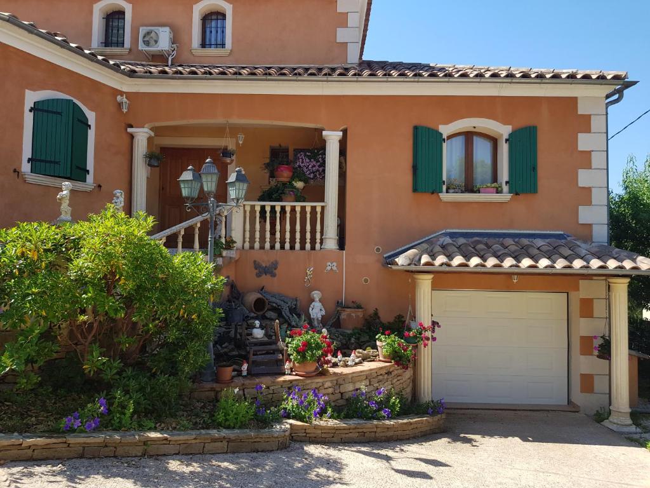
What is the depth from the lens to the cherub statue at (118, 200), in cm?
757.4
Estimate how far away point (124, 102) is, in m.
8.98
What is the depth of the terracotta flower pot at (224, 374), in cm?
624.6
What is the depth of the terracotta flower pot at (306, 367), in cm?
661.7
